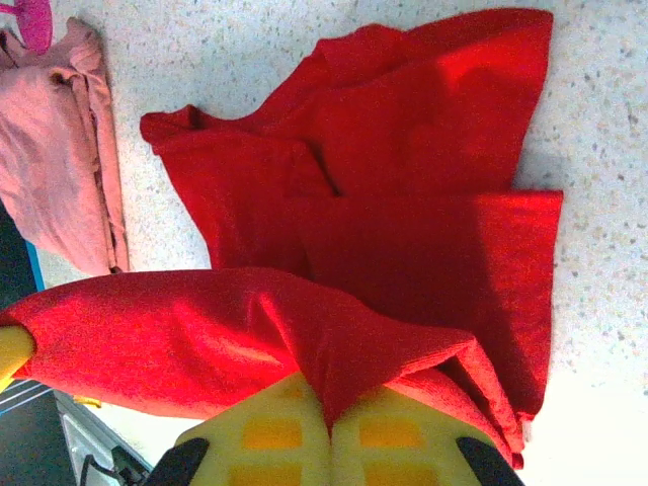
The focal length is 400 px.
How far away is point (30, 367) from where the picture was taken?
193mm

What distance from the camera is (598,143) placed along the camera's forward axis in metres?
0.156

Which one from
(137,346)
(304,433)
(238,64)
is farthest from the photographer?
(238,64)

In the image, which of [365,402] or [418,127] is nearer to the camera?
[365,402]

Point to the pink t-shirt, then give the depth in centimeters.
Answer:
[56,172], 39.0 centimeters

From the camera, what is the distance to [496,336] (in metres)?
0.192

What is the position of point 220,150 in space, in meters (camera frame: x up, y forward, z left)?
(0.063, 0.256, 0.068)

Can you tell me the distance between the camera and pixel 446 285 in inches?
7.81

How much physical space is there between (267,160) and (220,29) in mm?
97

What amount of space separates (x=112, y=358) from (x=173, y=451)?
0.144 m

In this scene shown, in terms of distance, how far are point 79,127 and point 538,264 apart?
1.227 feet

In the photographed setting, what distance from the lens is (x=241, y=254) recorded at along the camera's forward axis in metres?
0.280

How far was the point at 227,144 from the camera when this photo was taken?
0.251 m

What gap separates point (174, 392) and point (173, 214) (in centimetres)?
19.8

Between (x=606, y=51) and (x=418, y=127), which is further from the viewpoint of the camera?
(x=418, y=127)

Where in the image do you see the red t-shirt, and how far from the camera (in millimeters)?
(435, 242), 195 millimeters

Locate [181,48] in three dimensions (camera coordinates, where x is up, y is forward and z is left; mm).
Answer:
(142, 281, 103)

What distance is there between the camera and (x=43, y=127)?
15.39 inches

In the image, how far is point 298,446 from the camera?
64 mm
